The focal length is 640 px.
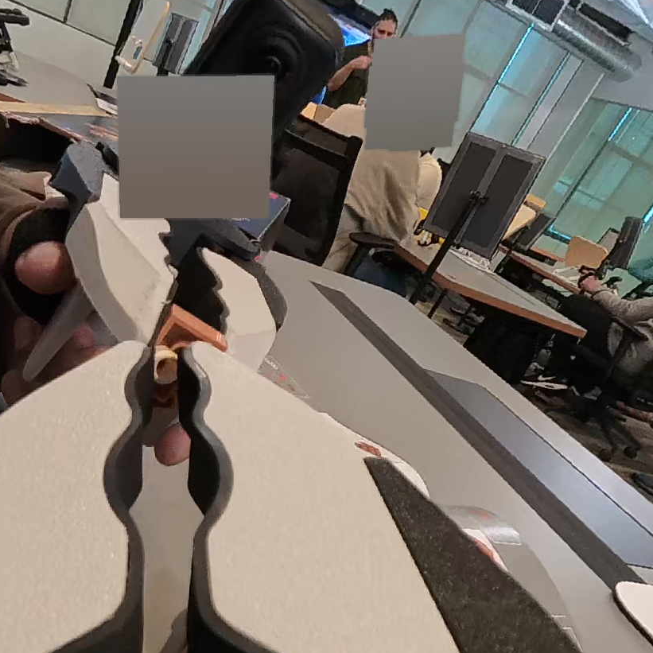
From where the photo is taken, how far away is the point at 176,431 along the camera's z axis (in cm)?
18.5

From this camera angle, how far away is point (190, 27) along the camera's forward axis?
3.767m

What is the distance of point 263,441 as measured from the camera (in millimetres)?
98

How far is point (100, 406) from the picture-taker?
0.099 meters

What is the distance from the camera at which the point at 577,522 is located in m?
0.503
